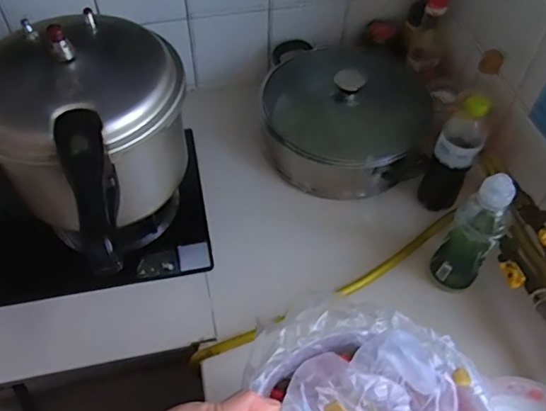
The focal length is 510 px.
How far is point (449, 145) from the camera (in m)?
0.79
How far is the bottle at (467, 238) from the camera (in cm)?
72.7
